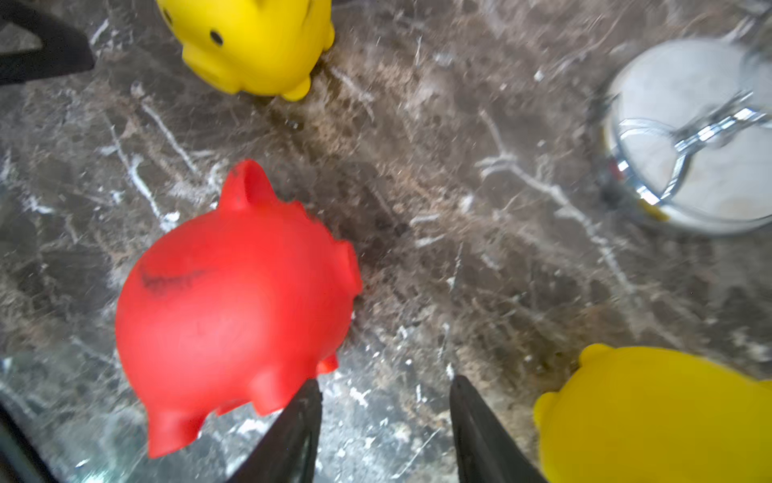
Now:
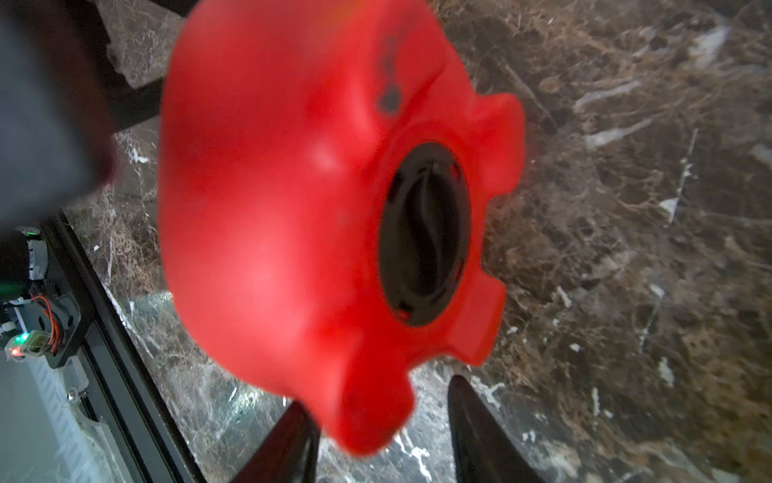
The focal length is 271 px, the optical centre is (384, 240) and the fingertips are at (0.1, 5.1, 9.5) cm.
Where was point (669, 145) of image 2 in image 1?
[451, 249]
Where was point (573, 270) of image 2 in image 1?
[408, 316]
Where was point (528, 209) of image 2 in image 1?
[385, 279]
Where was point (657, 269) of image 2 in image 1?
[446, 315]
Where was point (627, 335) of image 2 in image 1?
[433, 352]
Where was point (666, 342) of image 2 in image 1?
[449, 355]
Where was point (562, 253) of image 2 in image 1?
[403, 306]
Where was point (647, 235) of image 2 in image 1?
[441, 296]
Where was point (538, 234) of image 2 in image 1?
[391, 294]
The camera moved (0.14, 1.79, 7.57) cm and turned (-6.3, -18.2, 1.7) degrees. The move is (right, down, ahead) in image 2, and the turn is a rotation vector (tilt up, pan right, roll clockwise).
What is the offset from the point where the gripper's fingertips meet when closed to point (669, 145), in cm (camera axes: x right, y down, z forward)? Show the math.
Same point in image 1: (451, 249)
Lens distortion: small
Without the rotation = (451, 249) rotated by (6.3, 18.2, -1.7) degrees = (554, 214)
Shift in x = 554 - 669 = -115 px
Pixels from centre = 554 - 384 = 170 px
Depth = (focal length * move right - pixels from centre * move ahead) / shift = (271 * 0.14 - 170 * 7.57) / (-115) = (37.94 - 1286.9) / (-115) = -1248.96 / (-115) = 10.9 cm
Right of the camera ~ 11.6 cm
Down from the camera ~ -3.6 cm
From the fingertips = (right, down, depth) - fingertips = (11.6, -3.6, 10.9) - (0.1, 5.1, 9.5) = (11.5, -8.7, 1.4) cm
Between the fingers? no
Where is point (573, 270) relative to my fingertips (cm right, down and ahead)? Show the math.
Same point in image 1: (408, 316)
Lens distortion: small
Without the rotation = (408, 316) rotated by (6.3, 18.2, -1.7) degrees = (501, 287)
Shift in x = 501 - 573 = -72 px
Pixels from centre = 501 - 384 = 117 px
Depth = (focal length * move right - pixels from centre * move ahead) / shift = (271 * 0.14 - 117 * 7.57) / (-72) = (37.94 - 885.69) / (-72) = -847.75 / (-72) = 11.8 cm
Right of the camera = (x - centre x) * depth / focal length = (573 - 384) * 11.8 / 271 = 8.2 cm
Down from the camera = (y - centre y) * depth / focal length = (270 - 240) * 11.8 / 271 = 1.3 cm
From the fingertips = (right, down, depth) - fingertips = (8.2, 1.3, 11.8) - (0.1, 5.1, 9.5) = (8.1, -3.8, 2.3) cm
Between the fingers? no
